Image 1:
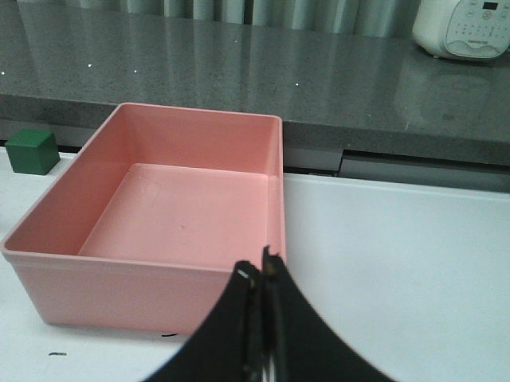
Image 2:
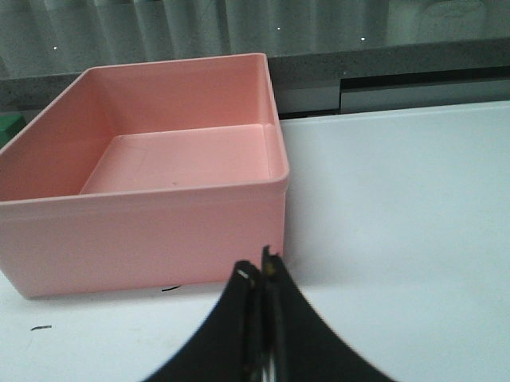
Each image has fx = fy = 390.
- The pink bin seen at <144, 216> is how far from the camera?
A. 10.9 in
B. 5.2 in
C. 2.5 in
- A.
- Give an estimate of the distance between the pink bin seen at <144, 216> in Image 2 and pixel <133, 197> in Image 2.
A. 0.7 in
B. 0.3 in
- A.
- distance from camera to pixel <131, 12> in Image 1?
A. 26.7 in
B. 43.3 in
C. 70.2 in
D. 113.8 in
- B.
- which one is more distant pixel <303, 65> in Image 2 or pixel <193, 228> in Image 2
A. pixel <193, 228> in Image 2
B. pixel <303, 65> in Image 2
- B.
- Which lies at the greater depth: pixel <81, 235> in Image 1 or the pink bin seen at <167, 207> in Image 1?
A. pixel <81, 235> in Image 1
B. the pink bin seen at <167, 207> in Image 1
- B.
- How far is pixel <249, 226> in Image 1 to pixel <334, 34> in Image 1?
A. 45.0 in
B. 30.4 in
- B.
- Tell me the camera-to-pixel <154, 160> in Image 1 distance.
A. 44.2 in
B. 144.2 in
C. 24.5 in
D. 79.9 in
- C.
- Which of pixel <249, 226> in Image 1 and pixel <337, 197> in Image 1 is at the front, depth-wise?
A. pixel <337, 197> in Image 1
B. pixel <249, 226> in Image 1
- B.
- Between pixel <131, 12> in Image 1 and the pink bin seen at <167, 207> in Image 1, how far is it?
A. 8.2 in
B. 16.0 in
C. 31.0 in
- C.
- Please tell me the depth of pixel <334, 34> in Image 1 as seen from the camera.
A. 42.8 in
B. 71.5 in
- A.
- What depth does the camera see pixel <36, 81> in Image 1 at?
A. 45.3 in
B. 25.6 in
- B.
